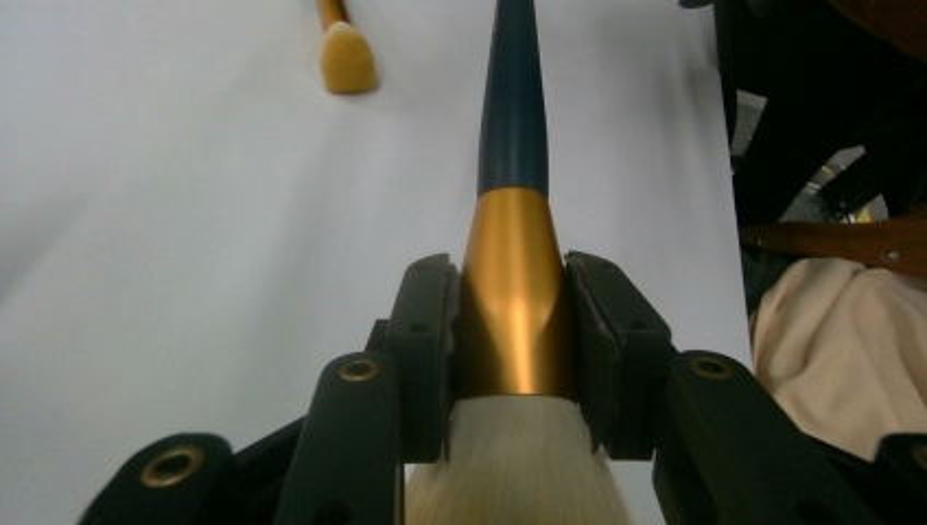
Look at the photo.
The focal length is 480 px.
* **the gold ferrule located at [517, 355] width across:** 2cm.
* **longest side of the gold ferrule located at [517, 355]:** 4cm.
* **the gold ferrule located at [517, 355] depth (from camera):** 8cm.
